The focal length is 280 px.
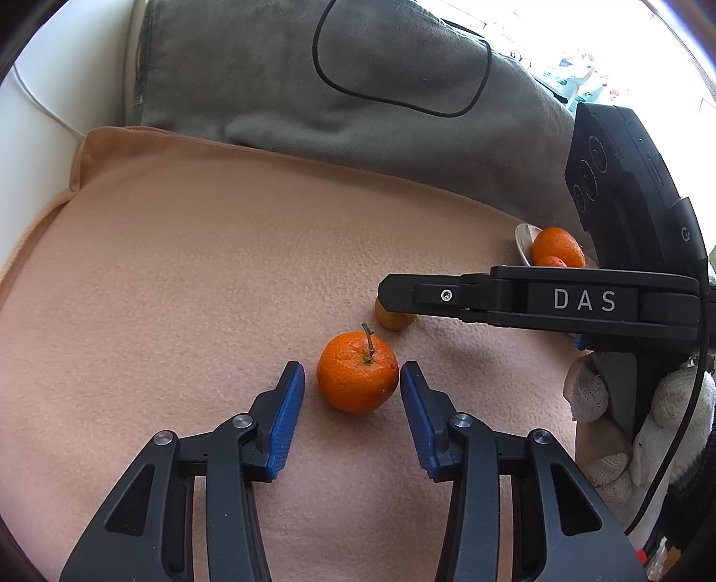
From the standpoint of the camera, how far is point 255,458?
0.065m

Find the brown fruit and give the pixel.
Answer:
(394,318)

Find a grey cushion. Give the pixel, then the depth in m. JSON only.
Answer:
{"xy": [358, 111], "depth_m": 0.209}

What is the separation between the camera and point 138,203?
15.6cm

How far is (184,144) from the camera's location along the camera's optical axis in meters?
0.193

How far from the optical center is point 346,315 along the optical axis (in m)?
0.155

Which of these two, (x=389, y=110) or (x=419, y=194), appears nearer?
(x=389, y=110)

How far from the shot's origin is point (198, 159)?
202mm

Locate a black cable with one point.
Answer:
(402,104)

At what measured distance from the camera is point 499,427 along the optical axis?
134mm

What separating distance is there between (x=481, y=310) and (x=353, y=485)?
9.2 cm

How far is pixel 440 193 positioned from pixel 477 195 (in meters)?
0.052

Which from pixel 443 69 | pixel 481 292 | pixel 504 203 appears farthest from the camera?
pixel 504 203

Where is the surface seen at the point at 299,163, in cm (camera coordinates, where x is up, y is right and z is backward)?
(13.0, -5.2, -23.9)

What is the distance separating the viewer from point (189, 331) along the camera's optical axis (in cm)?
11.8

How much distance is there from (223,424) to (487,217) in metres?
0.325

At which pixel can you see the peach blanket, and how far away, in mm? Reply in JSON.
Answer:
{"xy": [201, 278], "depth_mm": 139}

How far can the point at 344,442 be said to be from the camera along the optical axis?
10.9 centimetres

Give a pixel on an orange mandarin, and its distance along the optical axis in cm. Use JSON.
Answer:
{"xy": [358, 373], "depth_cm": 10.8}

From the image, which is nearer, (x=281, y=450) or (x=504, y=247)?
(x=281, y=450)

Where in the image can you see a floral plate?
(524, 242)

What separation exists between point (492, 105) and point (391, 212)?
15.9cm

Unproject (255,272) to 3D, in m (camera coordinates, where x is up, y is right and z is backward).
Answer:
(0.015, -0.057, -0.153)
